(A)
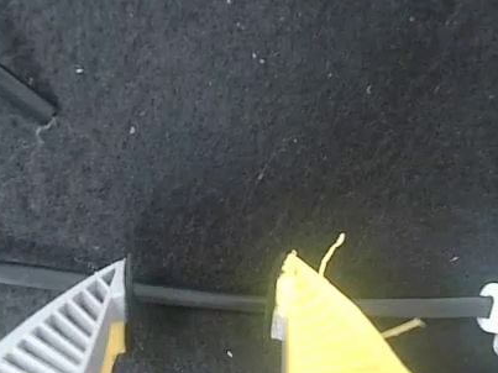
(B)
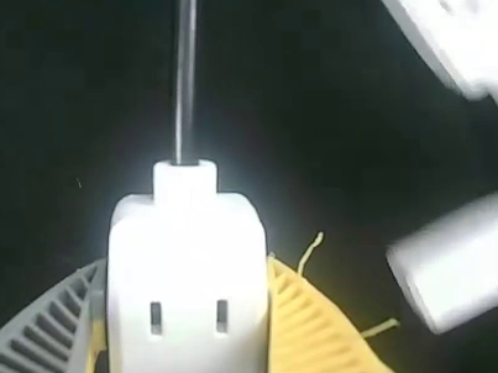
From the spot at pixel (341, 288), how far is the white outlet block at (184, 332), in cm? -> 11.9
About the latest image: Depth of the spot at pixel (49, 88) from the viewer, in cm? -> 18.1
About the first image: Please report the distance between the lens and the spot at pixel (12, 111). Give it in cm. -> 12.5
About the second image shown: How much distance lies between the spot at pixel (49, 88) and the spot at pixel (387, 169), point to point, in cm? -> 11.9
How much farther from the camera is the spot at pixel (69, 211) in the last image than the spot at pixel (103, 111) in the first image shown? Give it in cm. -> 6.8
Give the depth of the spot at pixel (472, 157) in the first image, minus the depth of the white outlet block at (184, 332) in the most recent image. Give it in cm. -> 3.5
